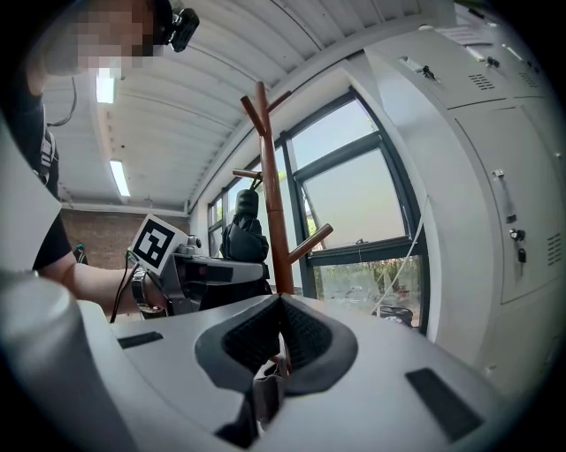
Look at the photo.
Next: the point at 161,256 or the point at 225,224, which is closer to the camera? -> The point at 161,256
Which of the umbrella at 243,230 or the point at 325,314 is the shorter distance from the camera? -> The point at 325,314
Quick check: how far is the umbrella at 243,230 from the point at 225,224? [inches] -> 93.9 in
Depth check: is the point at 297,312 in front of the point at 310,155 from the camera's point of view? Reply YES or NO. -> YES
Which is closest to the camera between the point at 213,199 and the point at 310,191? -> The point at 310,191
